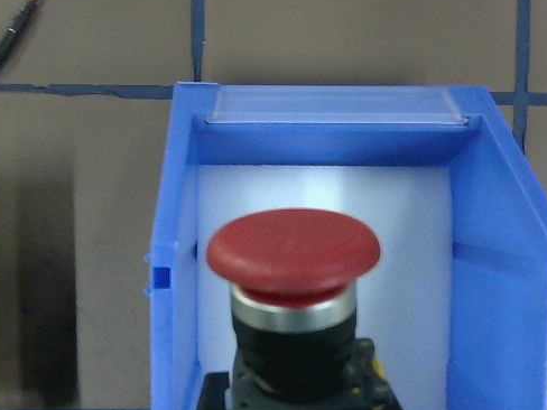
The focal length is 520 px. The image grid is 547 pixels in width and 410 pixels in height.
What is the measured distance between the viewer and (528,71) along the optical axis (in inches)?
15.39

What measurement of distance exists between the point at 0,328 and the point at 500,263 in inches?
13.40

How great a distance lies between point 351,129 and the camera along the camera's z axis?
0.32 metres

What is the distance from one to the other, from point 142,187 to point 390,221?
17.7 cm

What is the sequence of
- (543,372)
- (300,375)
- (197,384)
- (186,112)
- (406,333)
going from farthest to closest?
(406,333) > (197,384) > (186,112) > (543,372) > (300,375)

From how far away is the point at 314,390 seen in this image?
0.433ft

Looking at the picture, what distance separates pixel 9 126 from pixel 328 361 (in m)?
0.33

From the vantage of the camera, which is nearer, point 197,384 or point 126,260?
point 197,384

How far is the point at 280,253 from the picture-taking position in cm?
13.0

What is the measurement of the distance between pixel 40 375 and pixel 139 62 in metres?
0.24

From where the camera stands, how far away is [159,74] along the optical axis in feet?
1.23

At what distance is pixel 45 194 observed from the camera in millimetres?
370

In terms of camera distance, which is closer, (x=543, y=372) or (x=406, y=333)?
(x=543, y=372)

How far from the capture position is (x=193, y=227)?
1.050 feet

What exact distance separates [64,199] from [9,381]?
140 millimetres

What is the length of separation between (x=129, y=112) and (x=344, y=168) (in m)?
0.16

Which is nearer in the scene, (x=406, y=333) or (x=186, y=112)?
(x=186, y=112)

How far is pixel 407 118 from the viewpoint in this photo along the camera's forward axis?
0.32 metres

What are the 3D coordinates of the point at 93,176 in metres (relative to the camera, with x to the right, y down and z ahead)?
(-0.130, -0.021, 0.373)

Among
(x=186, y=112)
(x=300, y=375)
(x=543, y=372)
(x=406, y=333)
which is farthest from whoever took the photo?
(x=406, y=333)

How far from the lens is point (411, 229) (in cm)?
36.1

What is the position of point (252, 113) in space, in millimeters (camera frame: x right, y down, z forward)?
(-13, -55, 316)

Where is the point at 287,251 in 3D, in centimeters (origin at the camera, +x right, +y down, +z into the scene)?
(0.4, 1.2, 13.1)
